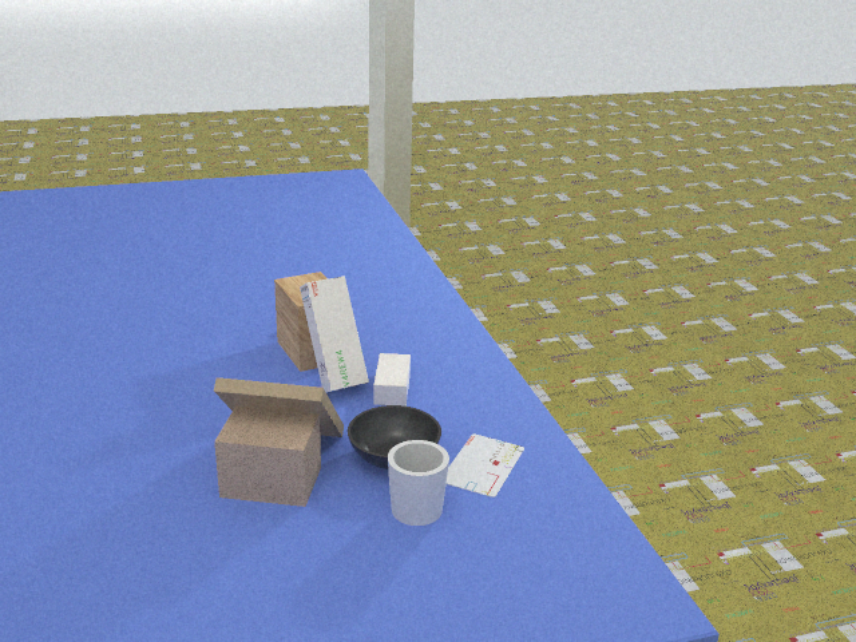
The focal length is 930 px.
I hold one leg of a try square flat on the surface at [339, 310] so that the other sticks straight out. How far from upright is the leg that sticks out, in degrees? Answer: 57
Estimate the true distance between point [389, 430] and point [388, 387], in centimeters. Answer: 6.1
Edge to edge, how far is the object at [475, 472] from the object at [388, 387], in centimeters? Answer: 8.2
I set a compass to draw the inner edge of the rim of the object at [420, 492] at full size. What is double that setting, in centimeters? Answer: 4.2
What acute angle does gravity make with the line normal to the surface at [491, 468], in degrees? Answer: 0
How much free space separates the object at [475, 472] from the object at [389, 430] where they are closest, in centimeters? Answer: 2.1
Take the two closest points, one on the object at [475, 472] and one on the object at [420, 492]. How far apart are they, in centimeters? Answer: 2.3
